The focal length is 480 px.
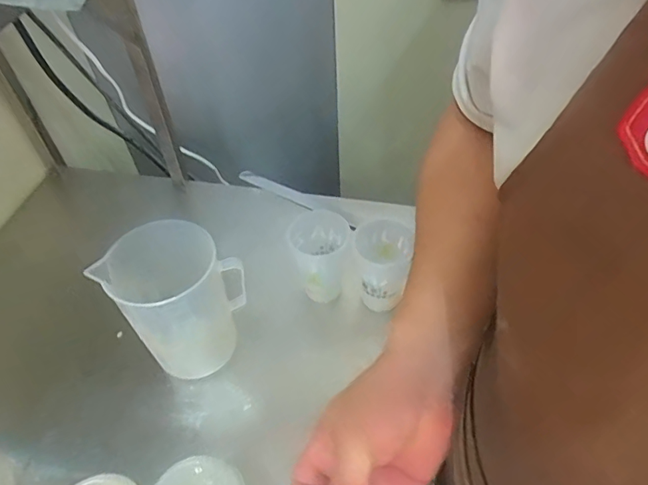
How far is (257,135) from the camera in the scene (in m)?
1.426

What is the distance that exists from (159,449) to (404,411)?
1.408 feet

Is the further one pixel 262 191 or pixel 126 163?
pixel 126 163

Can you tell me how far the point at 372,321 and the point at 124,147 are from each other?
843mm

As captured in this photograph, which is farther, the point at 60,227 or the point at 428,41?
the point at 428,41

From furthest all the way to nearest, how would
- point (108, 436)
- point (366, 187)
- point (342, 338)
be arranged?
point (366, 187) > point (342, 338) > point (108, 436)

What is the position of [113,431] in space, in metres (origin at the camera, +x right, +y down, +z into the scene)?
(-0.279, 0.251, 0.641)

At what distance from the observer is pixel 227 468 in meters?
0.471

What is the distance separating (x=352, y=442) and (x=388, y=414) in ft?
0.100

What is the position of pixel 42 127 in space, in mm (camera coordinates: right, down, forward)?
(-672, -275, 1152)

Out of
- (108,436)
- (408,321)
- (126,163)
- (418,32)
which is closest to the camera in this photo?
(408,321)

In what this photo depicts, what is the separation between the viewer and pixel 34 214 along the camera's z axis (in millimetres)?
1011

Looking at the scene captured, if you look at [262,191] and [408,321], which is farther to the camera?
[262,191]

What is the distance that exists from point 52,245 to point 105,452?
586mm

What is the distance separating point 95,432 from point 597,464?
0.604 metres

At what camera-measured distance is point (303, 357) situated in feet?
2.389

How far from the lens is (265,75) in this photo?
4.482 feet

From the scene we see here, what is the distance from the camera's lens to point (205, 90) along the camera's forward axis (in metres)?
1.115

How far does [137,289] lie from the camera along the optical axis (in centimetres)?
56.3

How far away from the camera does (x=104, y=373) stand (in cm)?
69.6

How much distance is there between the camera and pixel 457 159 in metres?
0.400

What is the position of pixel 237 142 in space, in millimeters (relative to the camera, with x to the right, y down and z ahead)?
(-242, -279, 1347)

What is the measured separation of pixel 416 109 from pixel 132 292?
49.11 inches
